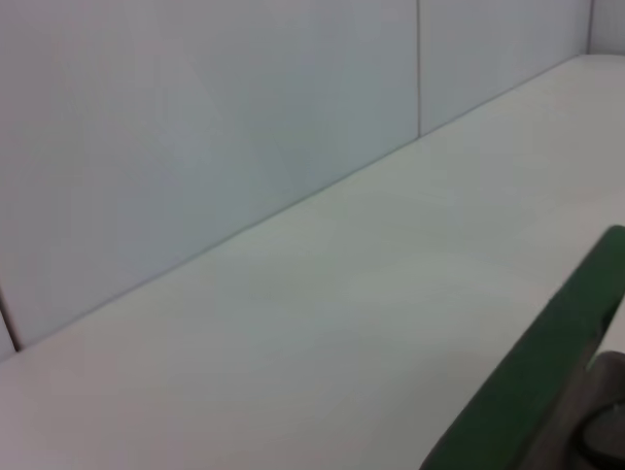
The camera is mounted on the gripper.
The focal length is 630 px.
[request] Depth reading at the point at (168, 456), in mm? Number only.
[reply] 272
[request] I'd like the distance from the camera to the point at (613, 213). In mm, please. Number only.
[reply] 429
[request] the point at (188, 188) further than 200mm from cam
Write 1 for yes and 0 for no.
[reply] 1
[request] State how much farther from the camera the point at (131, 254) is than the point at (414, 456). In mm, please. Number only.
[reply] 122
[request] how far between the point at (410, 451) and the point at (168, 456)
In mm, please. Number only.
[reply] 103
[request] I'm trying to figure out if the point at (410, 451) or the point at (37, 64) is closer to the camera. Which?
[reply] point at (410, 451)
